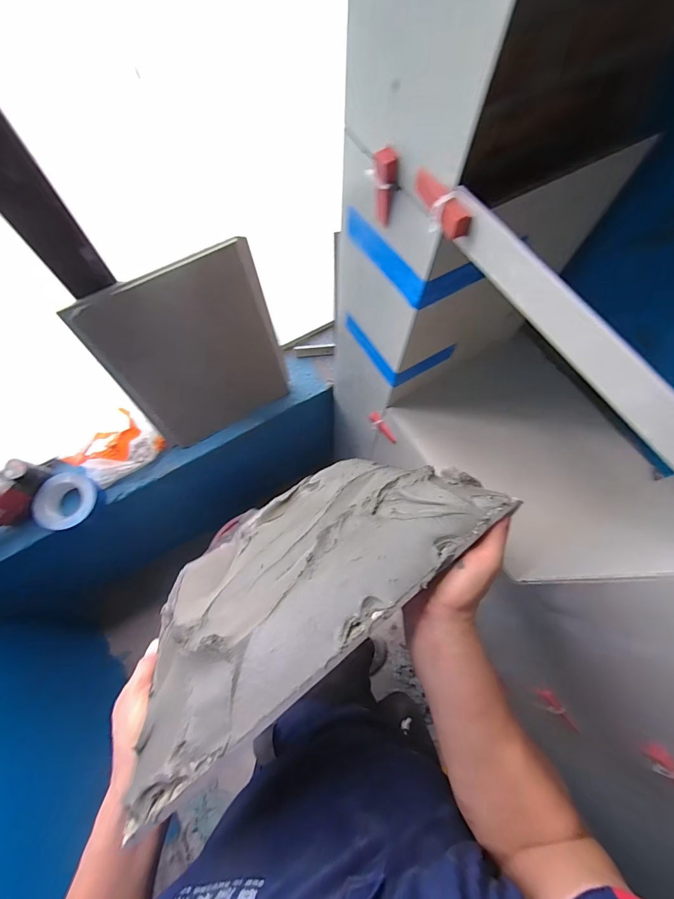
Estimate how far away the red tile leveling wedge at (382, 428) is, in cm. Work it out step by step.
Opposite edges: (373, 412), (393, 444)
Actual size ≈ 7.8 cm
Apparent size = √((393 - 373)² + (444 - 412)²) = 38 px
Focal length ≈ 370 px
Distance = focal length × actual size / apparent size = 370 × 7.8 / 38 = 75.9 cm
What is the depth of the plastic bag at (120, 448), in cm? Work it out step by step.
Opposite edges: (88, 476), (148, 424)
Actual size ≈ 17.3 cm
Apparent size = √((148 - 88)² + (476 - 424)²) = 79 px
Distance = focal length × actual size / apparent size = 370 × 17.3 / 79 = 81.0 cm
